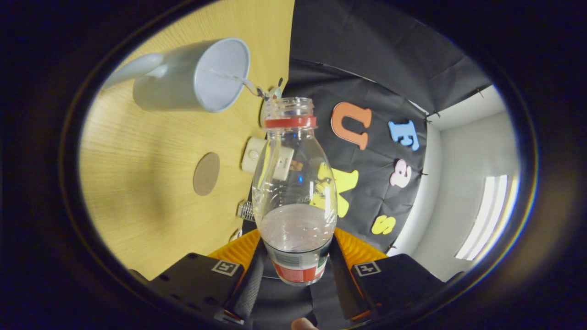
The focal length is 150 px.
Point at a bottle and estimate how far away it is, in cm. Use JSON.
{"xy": [294, 188], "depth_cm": 8.9}
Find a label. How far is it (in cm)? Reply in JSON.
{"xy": [300, 266], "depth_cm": 10.0}
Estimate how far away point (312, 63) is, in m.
0.790
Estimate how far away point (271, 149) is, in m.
0.090
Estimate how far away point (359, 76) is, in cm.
85.0
